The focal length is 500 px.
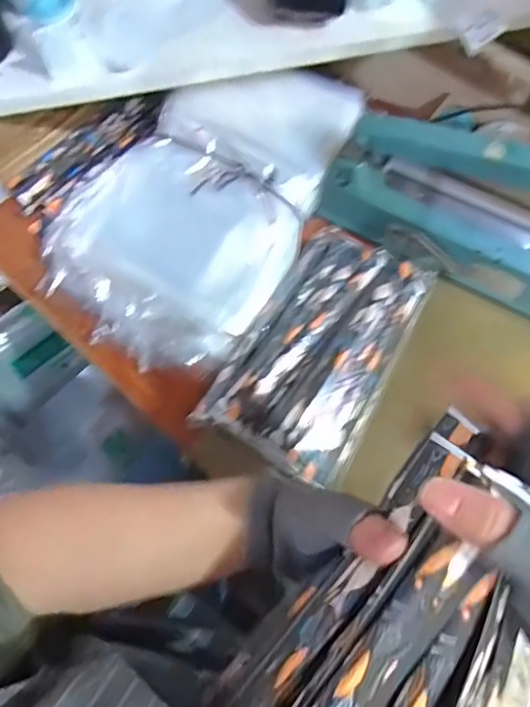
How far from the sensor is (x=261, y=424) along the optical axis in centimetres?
45.3

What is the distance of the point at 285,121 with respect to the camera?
575 millimetres

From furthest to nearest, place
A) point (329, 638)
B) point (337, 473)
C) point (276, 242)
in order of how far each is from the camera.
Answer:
point (276, 242) → point (337, 473) → point (329, 638)

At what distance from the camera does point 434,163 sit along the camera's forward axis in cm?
47.2

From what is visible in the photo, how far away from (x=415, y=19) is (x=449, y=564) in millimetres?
550

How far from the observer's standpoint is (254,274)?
0.509 meters

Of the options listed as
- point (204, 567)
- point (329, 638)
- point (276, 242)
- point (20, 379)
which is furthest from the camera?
point (20, 379)

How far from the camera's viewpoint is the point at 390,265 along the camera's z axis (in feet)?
1.672

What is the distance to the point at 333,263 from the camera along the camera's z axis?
51.8cm

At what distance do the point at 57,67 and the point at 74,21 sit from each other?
4.5 cm

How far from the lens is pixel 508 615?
21.7 cm

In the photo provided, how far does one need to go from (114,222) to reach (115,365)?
0.480ft

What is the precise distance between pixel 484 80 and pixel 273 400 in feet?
1.405

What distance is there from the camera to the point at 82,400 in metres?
0.930

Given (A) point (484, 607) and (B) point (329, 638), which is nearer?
(A) point (484, 607)

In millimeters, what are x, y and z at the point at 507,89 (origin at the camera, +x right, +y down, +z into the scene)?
(265, -288, 544)

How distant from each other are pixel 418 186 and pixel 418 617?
0.420m

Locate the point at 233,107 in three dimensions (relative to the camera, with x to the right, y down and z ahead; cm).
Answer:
(-3.5, -27.9, 56.6)

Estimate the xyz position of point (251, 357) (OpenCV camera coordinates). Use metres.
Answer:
(-0.013, 0.004, 0.483)

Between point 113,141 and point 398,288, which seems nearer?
point 398,288

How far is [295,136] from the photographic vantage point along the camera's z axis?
582 millimetres

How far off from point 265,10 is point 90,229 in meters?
0.310
